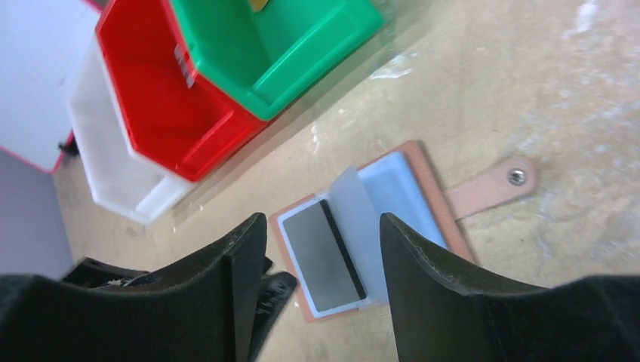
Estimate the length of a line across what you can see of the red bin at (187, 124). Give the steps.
Actual size ≈ 18.4 cm
Edges: (99, 21), (223, 161)
Size in the image = √((223 - 99)² + (161 - 21)²) = 187 px
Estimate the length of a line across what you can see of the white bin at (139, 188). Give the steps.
Actual size ≈ 18.1 cm
Edges: (73, 88), (159, 214)
Size in the image = √((159 - 73)² + (214 - 88)²) = 153 px
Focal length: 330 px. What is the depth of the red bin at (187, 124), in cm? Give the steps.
Distance from the camera = focal length × actual size / size in the image = 330 × 18.4 / 187 = 32.5 cm
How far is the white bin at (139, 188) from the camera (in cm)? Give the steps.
Distance from the camera = focal length × actual size / size in the image = 330 × 18.1 / 153 = 39.0 cm
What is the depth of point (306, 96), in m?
0.281
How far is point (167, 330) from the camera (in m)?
0.057
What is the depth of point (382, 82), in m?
0.240
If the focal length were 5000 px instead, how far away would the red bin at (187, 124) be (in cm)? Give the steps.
Distance from the camera = focal length × actual size / size in the image = 5000 × 18.4 / 187 = 492.0 cm
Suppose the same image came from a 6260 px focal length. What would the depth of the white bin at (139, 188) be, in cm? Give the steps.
Distance from the camera = focal length × actual size / size in the image = 6260 × 18.1 / 153 = 740.6 cm
